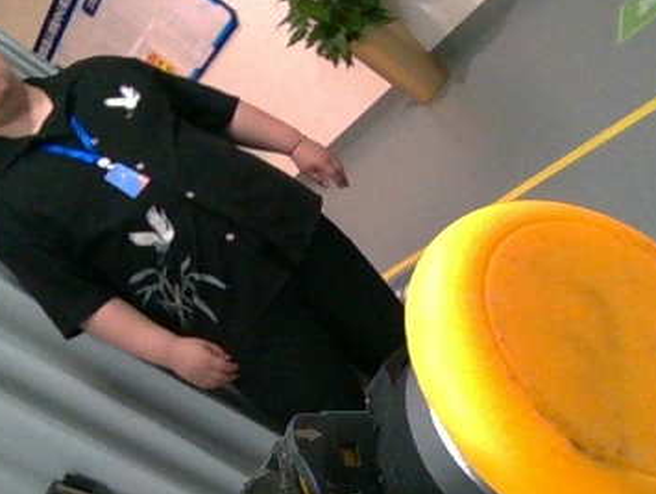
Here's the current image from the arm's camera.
What is the distance between the camera and the yellow button seen at 590,383?
6.5 cm.

Camera distance of pixel 413,308?
7.3 cm.

What distance separates pixel 449,400 from the camera?
6.6 cm.

Which has more distance from the camera: pixel 154,185 or pixel 562,400?
Pixel 154,185.

camera to the person seen at 139,235 distance pls
128.5 cm.

Of the two, pixel 462,407 and pixel 45,204, which is closest to the camera?
Pixel 462,407.

Give me the range from the camera to pixel 311,172.
142.2 cm.

